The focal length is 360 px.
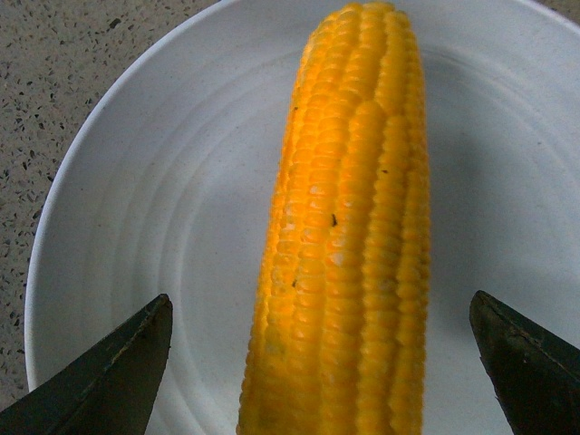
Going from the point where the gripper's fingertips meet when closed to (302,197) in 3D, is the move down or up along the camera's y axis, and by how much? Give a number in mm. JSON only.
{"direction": "up", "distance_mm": 29}

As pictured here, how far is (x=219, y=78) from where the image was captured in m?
0.13

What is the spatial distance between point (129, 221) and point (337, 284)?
0.262 ft

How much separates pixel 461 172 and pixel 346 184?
0.230 ft

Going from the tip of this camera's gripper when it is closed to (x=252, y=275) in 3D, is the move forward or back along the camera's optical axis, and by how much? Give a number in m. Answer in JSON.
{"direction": "forward", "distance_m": 0.030}

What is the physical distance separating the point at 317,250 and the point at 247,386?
0.04 metres

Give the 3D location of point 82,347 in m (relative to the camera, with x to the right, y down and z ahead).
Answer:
(-0.067, 0.041, 0.115)

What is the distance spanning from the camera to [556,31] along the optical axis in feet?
0.41

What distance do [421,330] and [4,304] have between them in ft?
0.48

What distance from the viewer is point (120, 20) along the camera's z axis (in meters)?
0.15

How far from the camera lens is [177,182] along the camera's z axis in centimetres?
13.1

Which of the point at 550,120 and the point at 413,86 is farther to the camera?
the point at 550,120

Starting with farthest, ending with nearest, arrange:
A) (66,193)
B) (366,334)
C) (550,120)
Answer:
(550,120) > (66,193) > (366,334)

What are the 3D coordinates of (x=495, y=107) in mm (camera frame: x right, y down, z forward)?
(79, -44, 138)

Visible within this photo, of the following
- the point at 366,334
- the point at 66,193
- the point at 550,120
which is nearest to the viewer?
the point at 366,334

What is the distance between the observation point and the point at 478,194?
0.448 feet

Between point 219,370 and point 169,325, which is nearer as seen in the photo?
point 169,325

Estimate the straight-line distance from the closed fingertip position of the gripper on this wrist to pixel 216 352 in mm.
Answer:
48

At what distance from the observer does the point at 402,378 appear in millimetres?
83

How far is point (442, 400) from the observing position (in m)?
0.12

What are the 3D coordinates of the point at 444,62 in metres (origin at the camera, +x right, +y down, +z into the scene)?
(0.059, -0.061, 0.137)

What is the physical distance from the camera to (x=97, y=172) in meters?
0.12

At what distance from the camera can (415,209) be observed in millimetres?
93

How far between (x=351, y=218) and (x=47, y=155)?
0.412 feet

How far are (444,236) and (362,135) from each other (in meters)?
0.06

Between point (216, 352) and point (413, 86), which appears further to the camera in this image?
point (216, 352)

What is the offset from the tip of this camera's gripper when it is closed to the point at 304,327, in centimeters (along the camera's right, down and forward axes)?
(-0.4, 0.2, -1.5)
